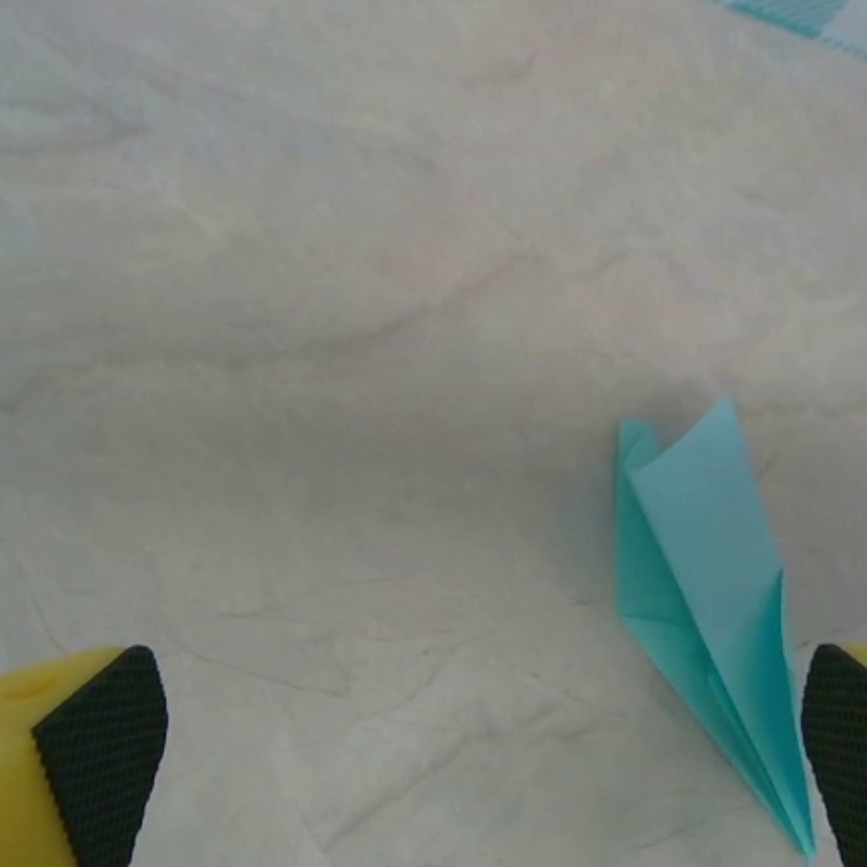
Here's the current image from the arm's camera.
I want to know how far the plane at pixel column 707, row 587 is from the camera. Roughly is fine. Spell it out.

thirty-six centimetres

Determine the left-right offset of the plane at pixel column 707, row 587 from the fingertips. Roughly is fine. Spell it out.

eleven centimetres right

